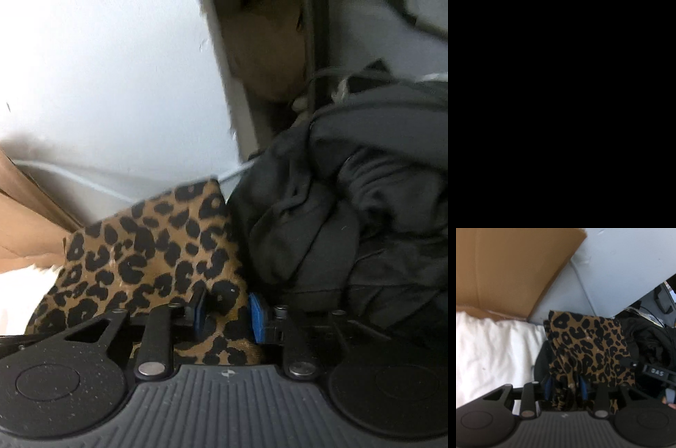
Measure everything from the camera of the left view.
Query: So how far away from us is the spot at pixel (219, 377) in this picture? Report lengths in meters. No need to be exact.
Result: 0.05
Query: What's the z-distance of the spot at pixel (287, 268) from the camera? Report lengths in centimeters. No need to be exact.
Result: 18
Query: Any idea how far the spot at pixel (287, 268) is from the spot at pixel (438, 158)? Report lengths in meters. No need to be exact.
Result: 0.13
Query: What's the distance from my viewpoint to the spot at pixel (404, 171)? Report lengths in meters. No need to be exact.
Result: 0.11
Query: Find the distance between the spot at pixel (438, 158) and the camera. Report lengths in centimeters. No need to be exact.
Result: 9
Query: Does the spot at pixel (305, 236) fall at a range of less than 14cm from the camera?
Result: no
